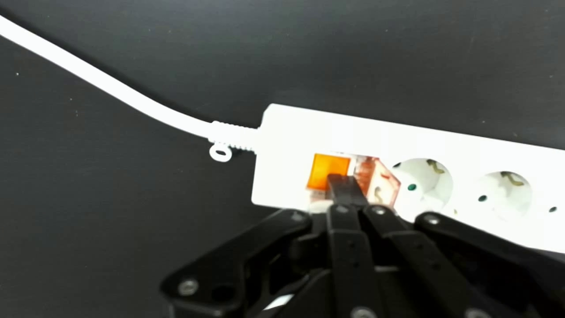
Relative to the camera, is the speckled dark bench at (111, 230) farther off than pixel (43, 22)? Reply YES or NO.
YES
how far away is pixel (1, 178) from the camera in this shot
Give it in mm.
230 millimetres
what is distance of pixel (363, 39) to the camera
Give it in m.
0.183 metres
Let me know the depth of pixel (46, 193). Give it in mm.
234 millimetres
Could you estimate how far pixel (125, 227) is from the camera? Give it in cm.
24.4 centimetres
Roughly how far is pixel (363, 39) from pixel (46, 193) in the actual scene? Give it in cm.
24.0 centimetres
